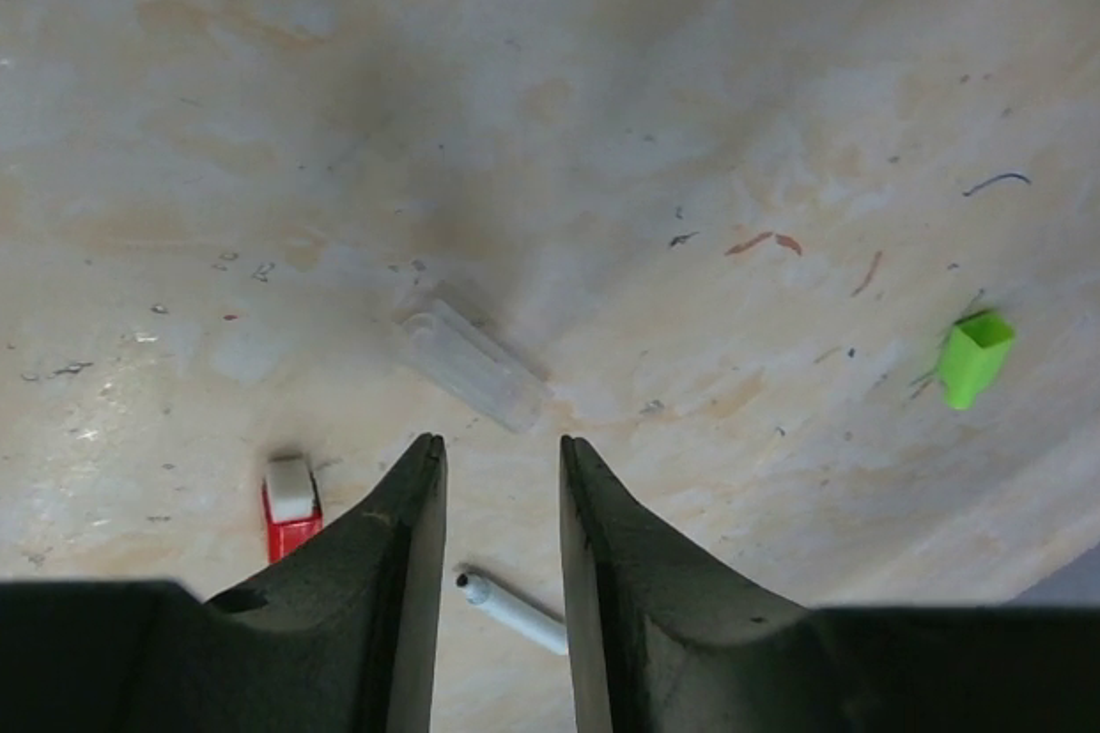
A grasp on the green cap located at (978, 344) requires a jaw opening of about 2 centimetres.
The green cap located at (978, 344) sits 24 centimetres from the camera.
